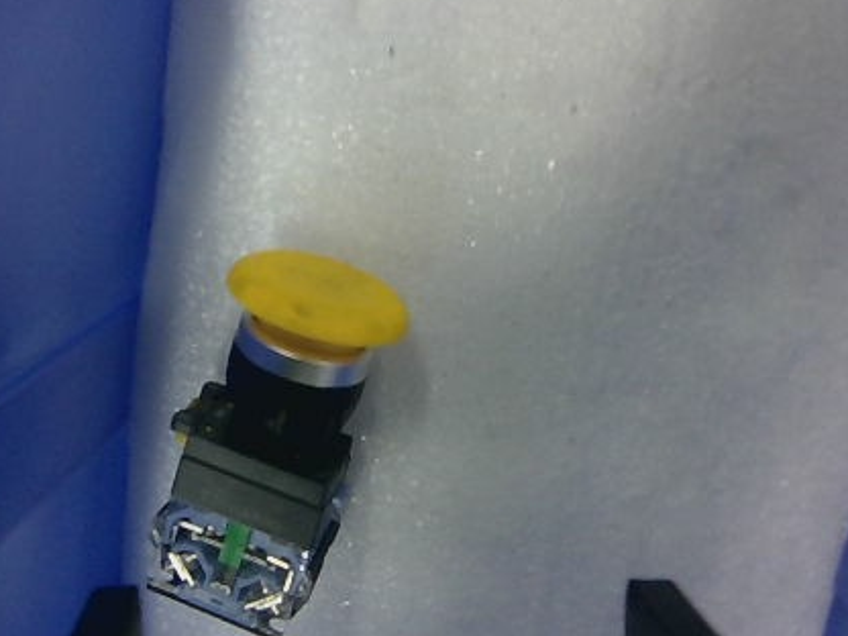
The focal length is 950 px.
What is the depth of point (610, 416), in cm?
21.1
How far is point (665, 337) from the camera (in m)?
0.21
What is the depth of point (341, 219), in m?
0.21
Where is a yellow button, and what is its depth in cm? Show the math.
Position in the image: (325, 300)
Edges: (232, 269), (406, 327)
Size in pixels = √((406 - 232)² + (327 - 269)²) = 183 px
Real size ≈ 4.0 cm
Distance = focal length × real size / size in pixels = 950 × 4.0 / 183 = 20.8 cm
